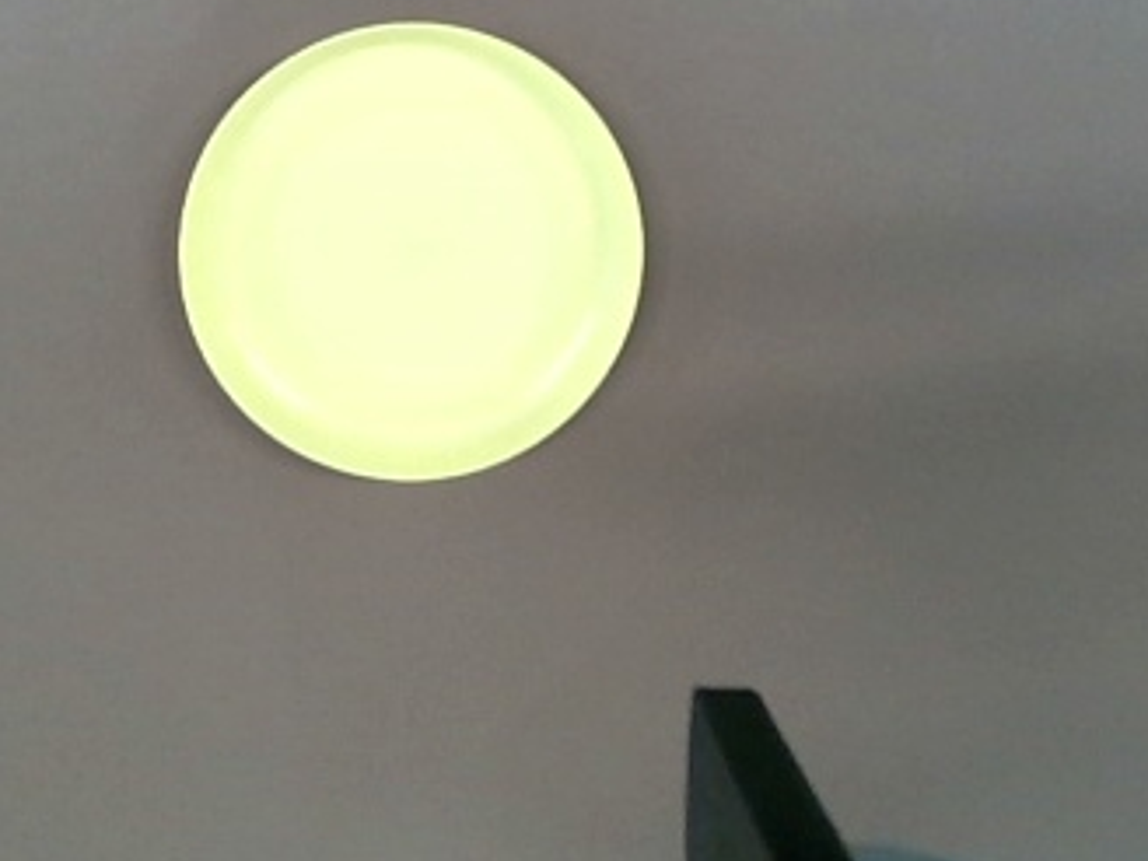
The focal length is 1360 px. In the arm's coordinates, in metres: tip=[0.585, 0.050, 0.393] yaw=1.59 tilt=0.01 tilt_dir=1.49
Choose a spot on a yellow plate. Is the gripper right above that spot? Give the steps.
Yellow plate: at (411, 208)
Spot straight below the gripper: (346, 265)
Offset right in the image ≈ 0.026 m
Offset up in the image ≈ 0.022 m
Image right, in the arm's axes = (cos(yaw), sin(yaw)) = (cos(1.59), sin(1.59)) = (-0.019, 1.000)
Image up, in the arm's axes = (-sin(yaw), cos(yaw)) = (-1.000, -0.019)
Move = offset right · image right + offset up · image up = 0.026 · (-0.019, 1.000) + 0.022 · (-1.000, -0.019) = (-0.022, 0.026) m
Target = tip + move = (0.585, 0.050) + (-0.022, 0.026) = (0.563, 0.076) m
Distance to move = √((-0.022)² + 0.026²) = 0.034 m
Lined up (within 0.02 m)? 0.034 ≥ 0.02, so no
